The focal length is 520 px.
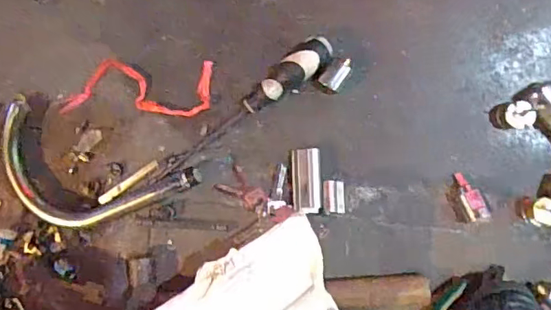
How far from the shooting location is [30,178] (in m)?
0.646

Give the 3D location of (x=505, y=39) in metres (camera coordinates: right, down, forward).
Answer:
(0.248, -0.124, 0.553)

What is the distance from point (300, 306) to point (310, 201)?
0.377 ft

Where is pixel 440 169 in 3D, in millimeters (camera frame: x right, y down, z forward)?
(182, 16, 568)

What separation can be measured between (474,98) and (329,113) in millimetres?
158

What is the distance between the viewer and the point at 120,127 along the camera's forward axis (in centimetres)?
62.9

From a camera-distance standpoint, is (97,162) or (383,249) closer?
(383,249)

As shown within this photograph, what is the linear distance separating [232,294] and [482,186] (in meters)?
0.292

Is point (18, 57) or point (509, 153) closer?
point (509, 153)

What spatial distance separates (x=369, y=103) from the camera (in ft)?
1.883

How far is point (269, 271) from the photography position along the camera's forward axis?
0.513 m

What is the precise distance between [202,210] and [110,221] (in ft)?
0.386

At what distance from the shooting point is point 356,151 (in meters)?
0.578

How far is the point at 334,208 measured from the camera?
571mm

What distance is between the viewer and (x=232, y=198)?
602mm

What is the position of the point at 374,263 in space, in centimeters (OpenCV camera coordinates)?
(10.9, 11.9, 56.7)

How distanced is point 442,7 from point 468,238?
0.840ft

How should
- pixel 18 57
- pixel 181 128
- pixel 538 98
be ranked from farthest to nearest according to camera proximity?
1. pixel 18 57
2. pixel 181 128
3. pixel 538 98

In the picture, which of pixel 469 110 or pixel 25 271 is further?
pixel 25 271

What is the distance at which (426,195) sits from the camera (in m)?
0.568

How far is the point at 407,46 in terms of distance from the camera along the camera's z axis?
1.872 feet

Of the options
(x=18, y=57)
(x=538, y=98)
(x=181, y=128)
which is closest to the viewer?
(x=538, y=98)

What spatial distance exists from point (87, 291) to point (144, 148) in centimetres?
20.5
